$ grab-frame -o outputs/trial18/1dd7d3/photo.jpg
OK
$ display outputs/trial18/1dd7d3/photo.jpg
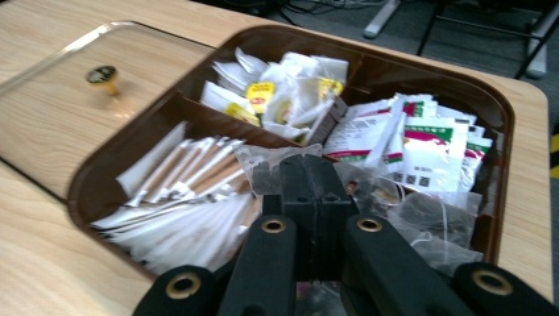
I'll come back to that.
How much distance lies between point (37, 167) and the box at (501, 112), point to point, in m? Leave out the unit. 0.413
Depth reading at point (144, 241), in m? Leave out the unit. 0.176
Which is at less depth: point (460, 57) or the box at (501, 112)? box at (501, 112)
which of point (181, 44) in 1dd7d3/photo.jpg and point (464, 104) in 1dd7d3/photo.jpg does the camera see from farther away point (181, 44) in 1dd7d3/photo.jpg
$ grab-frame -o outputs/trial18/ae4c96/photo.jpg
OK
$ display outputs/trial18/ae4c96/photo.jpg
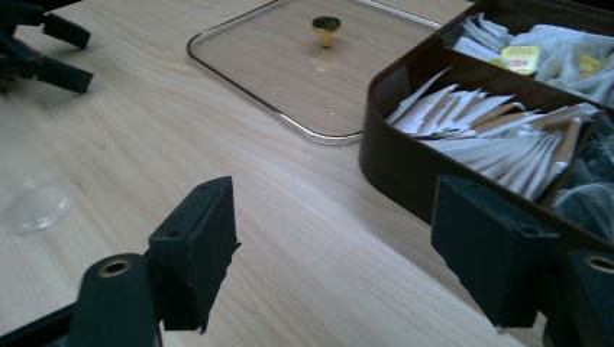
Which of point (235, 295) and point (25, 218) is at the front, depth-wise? point (235, 295)
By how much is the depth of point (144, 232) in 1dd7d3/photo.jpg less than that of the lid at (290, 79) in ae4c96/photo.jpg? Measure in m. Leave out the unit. 0.147
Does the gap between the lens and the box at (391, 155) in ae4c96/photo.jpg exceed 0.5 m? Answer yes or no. no
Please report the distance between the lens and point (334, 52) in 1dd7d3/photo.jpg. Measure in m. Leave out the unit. 0.286
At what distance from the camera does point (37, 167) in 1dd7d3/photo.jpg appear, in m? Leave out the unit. 0.274
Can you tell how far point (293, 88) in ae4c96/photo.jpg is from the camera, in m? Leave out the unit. 0.315
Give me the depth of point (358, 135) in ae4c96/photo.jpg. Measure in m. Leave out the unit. 0.270
